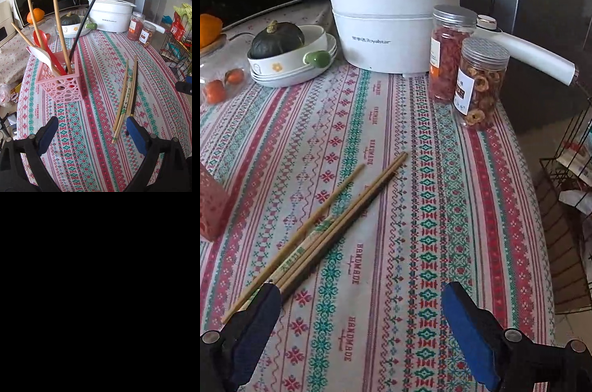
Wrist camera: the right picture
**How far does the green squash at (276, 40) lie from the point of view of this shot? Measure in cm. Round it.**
Estimated at 33 centimeters.

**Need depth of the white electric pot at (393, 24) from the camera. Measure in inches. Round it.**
Looks like 12 inches.

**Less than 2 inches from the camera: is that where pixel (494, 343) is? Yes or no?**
No.

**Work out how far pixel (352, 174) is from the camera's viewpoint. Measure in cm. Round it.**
About 28 centimeters from the camera.

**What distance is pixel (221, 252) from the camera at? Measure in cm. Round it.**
23 centimeters from the camera.

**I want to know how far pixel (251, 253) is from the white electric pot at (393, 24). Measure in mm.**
Close to 357 millimeters.

